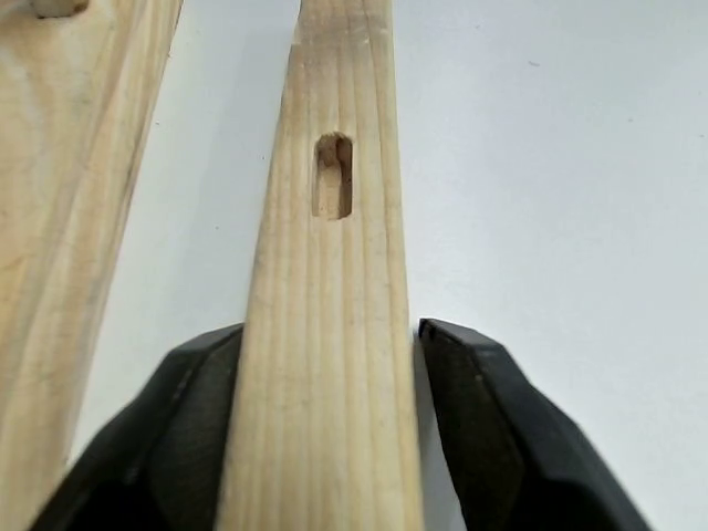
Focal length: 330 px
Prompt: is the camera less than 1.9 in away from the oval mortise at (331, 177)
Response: No

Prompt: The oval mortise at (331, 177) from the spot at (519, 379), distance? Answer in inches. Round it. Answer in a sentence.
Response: It comes to 3 in.

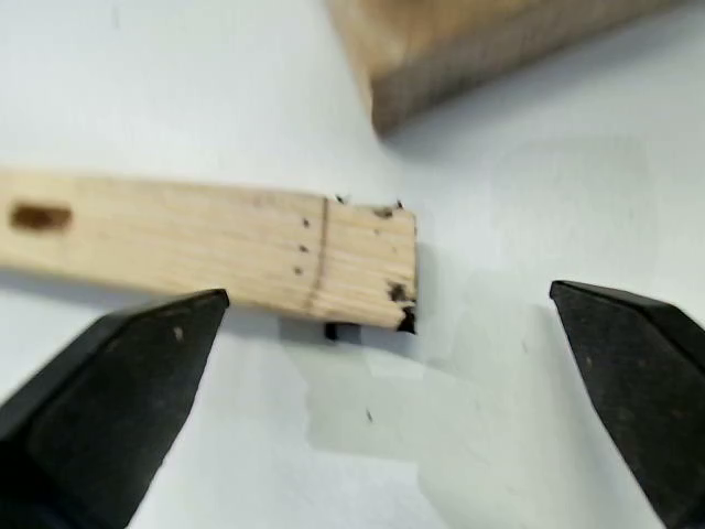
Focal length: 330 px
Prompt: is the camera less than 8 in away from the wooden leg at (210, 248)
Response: Yes

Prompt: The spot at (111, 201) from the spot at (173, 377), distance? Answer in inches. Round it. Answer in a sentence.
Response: It comes to 3 in.

